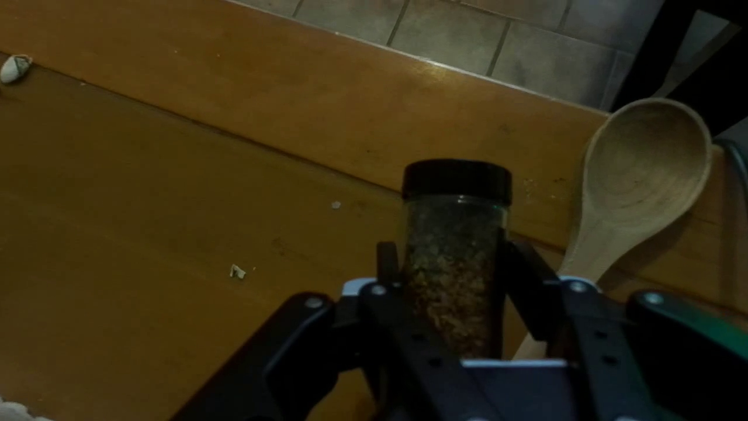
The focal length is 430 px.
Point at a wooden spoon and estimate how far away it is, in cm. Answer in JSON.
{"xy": [648, 158], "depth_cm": 21.5}
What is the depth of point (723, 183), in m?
0.214
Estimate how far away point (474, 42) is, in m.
1.294
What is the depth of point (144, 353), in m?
0.214
